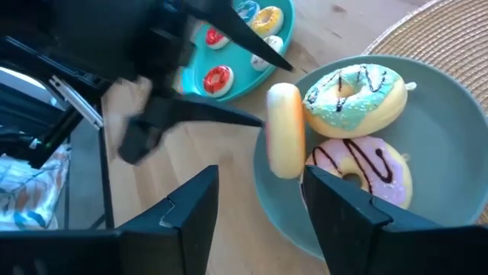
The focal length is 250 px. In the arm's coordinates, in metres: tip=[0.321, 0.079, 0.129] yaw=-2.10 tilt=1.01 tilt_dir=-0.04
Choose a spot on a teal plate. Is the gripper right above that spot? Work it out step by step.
Teal plate: at (438, 132)
Where the gripper would land: (356, 221)
Error right in the picture ≈ 0.076 m
Error up in the picture ≈ 0.057 m
Picture right, in the arm's axes = (cos(yaw), sin(yaw)) = (cos(-2.10), sin(-2.10)) = (-0.505, -0.863)
Picture up, in the arm's axes = (-sin(yaw), cos(yaw)) = (0.863, -0.505)
Move = error right × picture right + error up × picture up = 0.076 × (-0.505, -0.863) + 0.057 × (0.863, -0.505) = (0.011, -0.094) m
New position = tip + move = (0.321, 0.079) + (0.011, -0.094) = (0.332, -0.015) m
Length of the move = √(0.011² + (-0.094)²) = 0.095 m
Lined up (within 0.02 m)? 0.095 ≥ 0.02, so no
